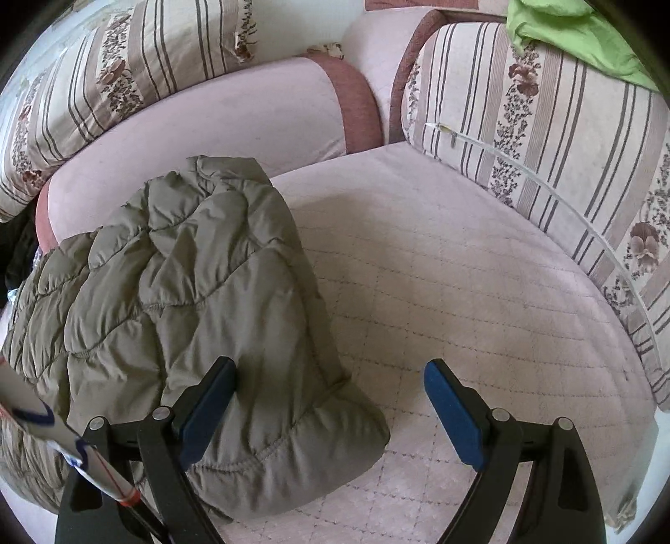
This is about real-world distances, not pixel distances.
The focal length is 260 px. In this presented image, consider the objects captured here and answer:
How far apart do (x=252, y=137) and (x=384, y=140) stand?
28.6 cm

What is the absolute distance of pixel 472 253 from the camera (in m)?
0.281

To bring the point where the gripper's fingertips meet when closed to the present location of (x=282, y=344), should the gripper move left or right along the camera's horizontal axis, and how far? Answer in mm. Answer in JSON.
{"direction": "left", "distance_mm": 25}

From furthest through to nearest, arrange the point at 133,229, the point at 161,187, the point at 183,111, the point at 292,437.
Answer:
the point at 183,111 > the point at 161,187 > the point at 133,229 > the point at 292,437

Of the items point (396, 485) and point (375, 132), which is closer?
point (396, 485)

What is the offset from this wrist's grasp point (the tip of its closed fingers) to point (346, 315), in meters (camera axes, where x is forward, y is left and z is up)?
(0.110, -0.013, 0.011)

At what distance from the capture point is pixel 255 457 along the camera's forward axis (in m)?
0.095

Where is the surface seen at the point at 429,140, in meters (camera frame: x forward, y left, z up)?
(0.418, -0.192, 0.289)

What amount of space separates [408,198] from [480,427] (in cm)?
35.0

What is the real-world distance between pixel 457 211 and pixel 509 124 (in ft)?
0.579

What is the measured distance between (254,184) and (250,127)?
263 mm

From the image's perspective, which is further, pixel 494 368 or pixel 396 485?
pixel 494 368

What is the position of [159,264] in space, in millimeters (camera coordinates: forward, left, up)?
(165, 131, 19)

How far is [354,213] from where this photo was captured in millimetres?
336

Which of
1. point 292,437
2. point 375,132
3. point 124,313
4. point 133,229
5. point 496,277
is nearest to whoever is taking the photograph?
point 292,437

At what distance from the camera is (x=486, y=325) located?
0.220 meters

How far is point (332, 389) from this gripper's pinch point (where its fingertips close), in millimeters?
16

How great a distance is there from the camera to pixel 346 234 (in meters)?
0.309

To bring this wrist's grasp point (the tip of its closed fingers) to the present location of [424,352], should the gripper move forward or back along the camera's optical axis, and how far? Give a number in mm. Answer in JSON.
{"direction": "forward", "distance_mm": 81}

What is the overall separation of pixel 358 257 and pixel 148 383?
23.5 cm

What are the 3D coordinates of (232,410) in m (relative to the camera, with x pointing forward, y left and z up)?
(0.104, 0.046, -0.056)

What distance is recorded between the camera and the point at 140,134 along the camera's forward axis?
0.302 meters

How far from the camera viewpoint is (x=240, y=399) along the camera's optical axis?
10.7cm

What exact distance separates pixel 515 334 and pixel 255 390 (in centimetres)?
24.3

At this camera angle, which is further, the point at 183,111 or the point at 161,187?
the point at 183,111

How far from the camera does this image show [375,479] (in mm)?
149

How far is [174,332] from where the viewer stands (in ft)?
0.442
